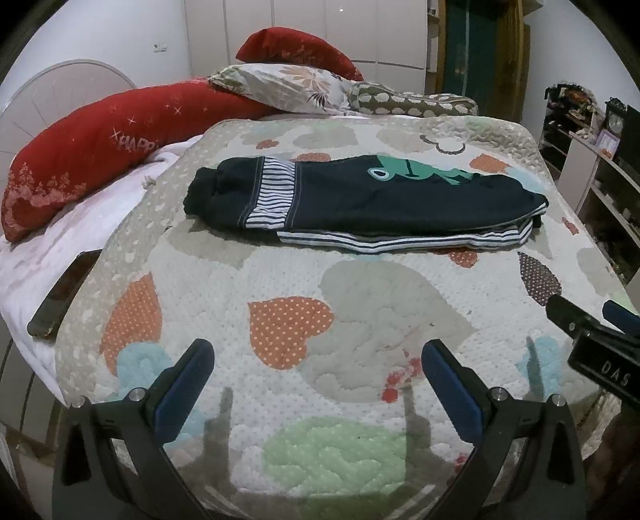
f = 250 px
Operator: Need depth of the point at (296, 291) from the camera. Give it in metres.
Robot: 0.185 m
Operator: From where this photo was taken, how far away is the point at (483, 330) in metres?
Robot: 0.151 m
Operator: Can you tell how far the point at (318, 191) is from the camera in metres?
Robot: 0.252 m
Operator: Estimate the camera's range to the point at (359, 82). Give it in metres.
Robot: 0.582 m
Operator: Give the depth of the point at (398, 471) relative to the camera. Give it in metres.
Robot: 0.101 m
